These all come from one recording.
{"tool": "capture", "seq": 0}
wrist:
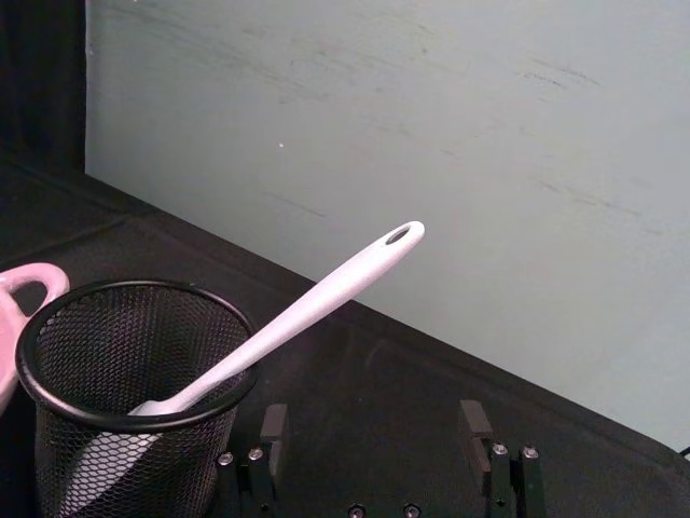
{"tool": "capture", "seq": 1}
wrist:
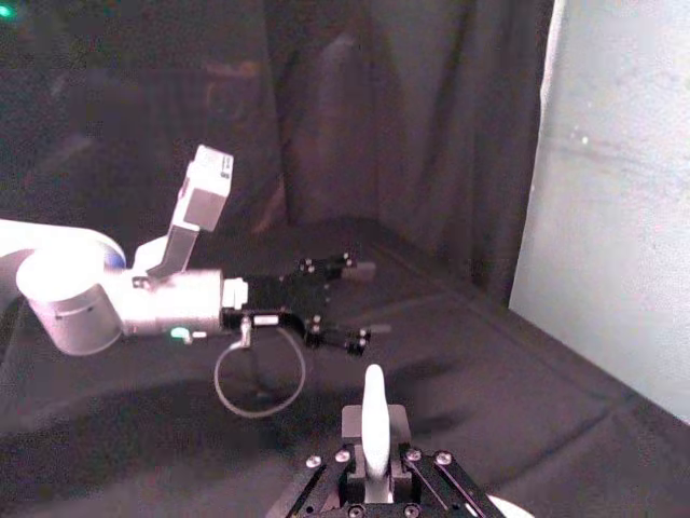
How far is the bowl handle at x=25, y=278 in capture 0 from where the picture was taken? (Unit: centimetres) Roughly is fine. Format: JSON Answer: {"value_cm": 23}
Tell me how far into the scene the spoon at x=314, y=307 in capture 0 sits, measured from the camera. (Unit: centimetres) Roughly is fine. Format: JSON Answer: {"value_cm": 16}
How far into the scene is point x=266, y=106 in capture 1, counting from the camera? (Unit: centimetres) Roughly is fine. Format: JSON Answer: {"value_cm": 75}
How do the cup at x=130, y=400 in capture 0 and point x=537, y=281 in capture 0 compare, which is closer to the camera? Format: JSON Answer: {"value": "cup at x=130, y=400 in capture 0"}
